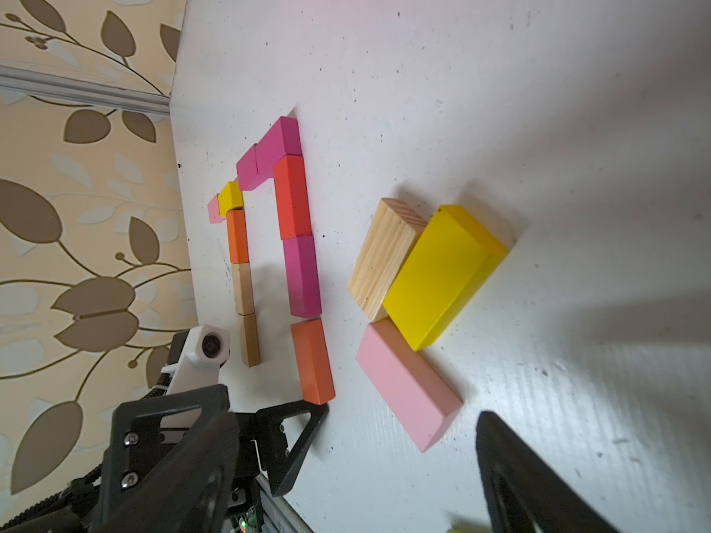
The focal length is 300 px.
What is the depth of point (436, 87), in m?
0.134
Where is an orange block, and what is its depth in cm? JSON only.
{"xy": [311, 363], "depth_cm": 22.7}
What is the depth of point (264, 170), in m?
0.265
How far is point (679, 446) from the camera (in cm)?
8.6
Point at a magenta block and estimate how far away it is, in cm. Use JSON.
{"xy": [302, 276], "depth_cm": 22.5}
